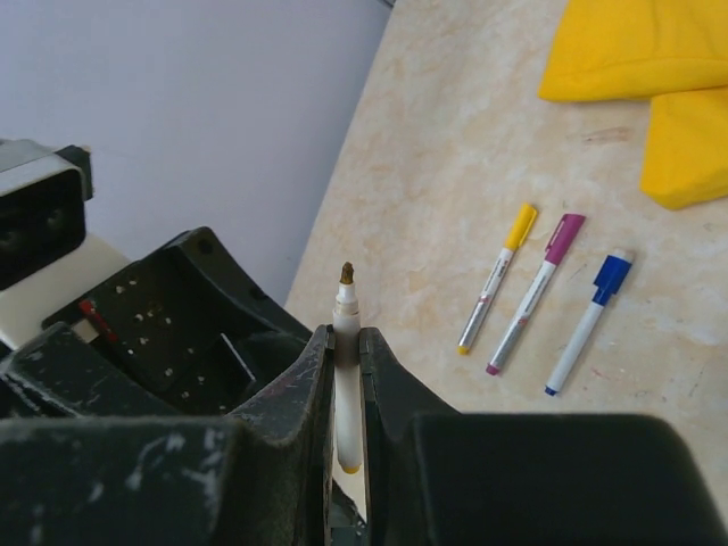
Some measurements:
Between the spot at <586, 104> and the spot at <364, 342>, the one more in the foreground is the spot at <364, 342>.
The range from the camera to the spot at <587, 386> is 11.7 inches.
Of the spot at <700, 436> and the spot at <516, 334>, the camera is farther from the spot at <516, 334>.
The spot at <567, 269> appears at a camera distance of 13.2 inches.
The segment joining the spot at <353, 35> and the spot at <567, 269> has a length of 25.7 inches.
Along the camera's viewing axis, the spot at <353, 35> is 31.4 inches out.
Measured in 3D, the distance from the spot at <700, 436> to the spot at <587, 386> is 2.7 inches.
